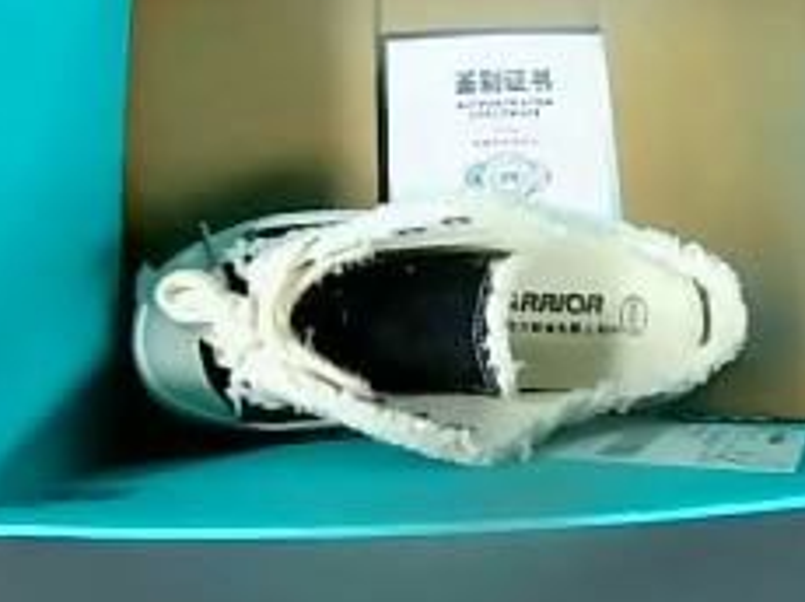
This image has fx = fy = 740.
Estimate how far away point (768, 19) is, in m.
0.341
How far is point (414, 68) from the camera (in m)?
0.345
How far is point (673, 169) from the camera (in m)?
0.344
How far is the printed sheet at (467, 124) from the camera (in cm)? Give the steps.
Actual span ≈ 11.0 cm
Opposite edges: (386, 124), (610, 124)
Span in pixels = 610 − 386 = 224 px
Distance from the camera = focal length × actual span / span in pixels = 740 × 11.0 / 224 = 36.3 cm
